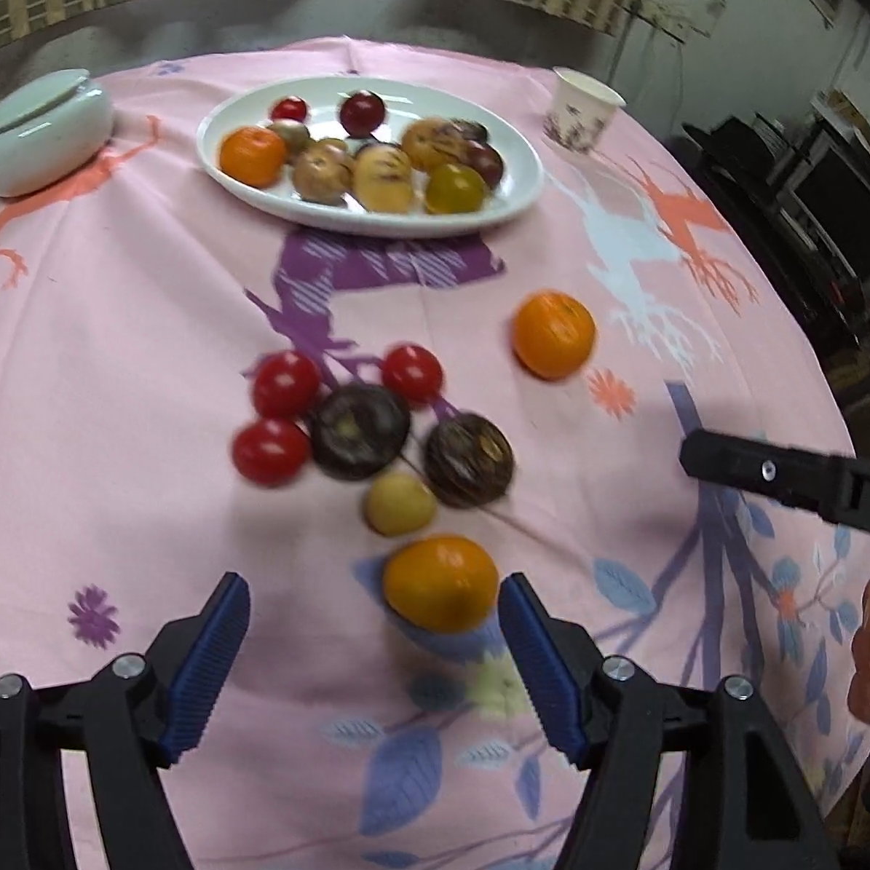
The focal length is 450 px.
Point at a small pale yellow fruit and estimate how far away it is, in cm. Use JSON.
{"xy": [400, 503], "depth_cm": 17.1}
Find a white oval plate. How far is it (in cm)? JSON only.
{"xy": [518, 197], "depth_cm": 25.7}
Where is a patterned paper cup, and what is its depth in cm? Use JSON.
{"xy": [584, 110], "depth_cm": 28.1}
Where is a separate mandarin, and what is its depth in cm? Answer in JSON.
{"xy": [552, 333], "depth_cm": 20.2}
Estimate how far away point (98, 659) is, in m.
0.148
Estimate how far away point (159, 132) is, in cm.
27.9
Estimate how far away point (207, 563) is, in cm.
17.2
